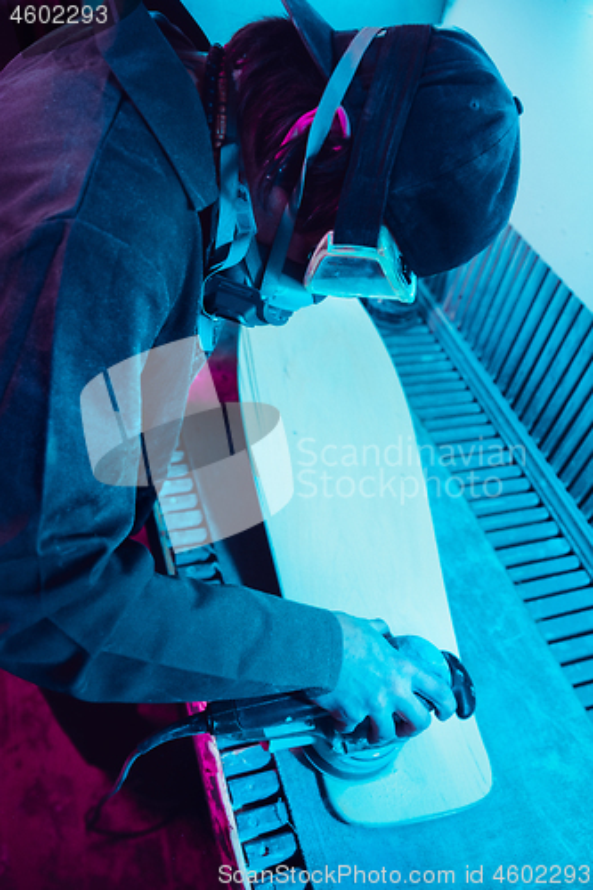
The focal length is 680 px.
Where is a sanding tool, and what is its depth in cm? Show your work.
Location: (312, 723)
Edges: (88, 816), (472, 687)
Size in the image = √((472 - 88)² + (816 - 687)²) = 405 px
Actual size ≈ 39.7 cm
Depth = focal length · actual size / size in the image = 680 · 39.7 / 405 = 66.7 cm
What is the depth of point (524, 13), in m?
0.932
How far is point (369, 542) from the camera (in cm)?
98.8
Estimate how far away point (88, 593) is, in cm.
49.4
